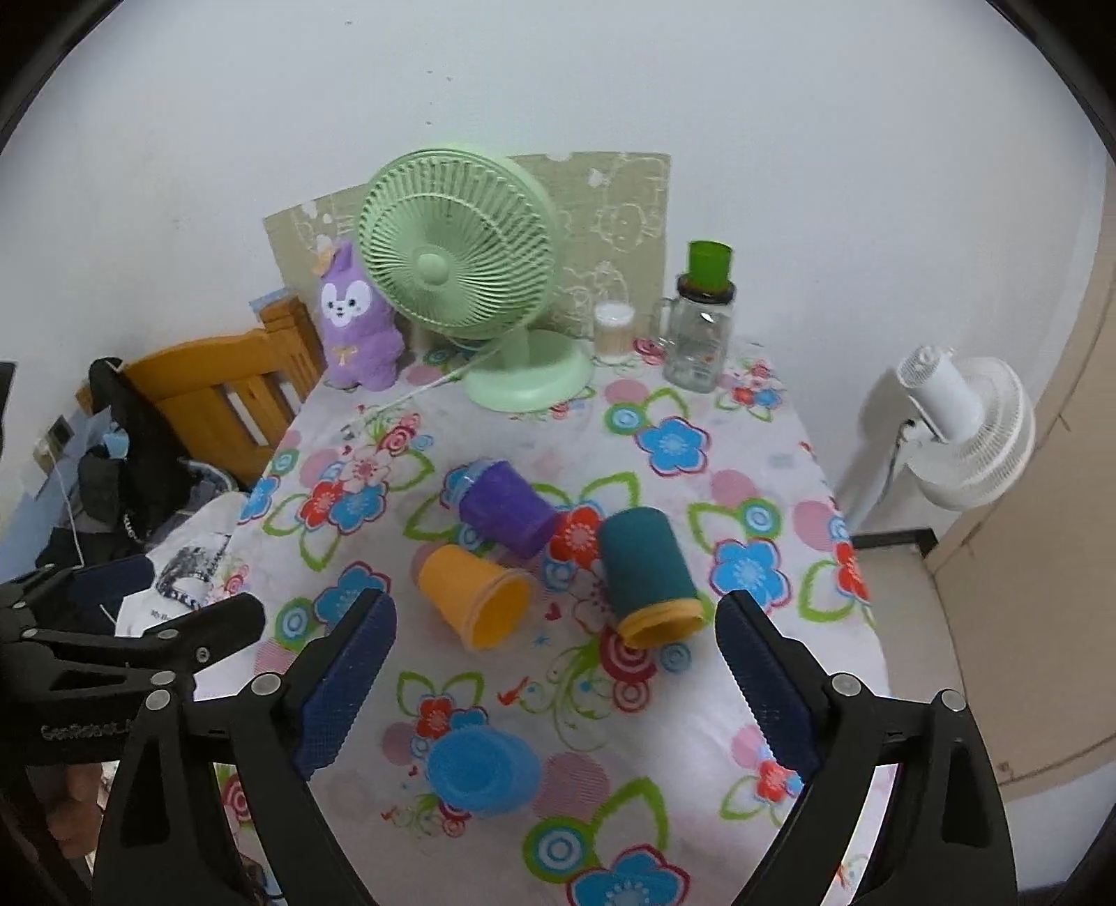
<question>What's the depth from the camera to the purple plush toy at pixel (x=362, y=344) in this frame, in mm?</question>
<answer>Approximately 536 mm.</answer>
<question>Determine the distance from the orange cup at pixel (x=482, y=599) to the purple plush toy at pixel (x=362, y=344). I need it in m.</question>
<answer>Looks like 0.427 m.</answer>
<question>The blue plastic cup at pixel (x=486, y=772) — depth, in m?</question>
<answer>About 0.204 m.</answer>
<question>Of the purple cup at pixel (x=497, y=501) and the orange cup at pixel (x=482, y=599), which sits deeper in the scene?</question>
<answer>The purple cup, it's more distant.</answer>
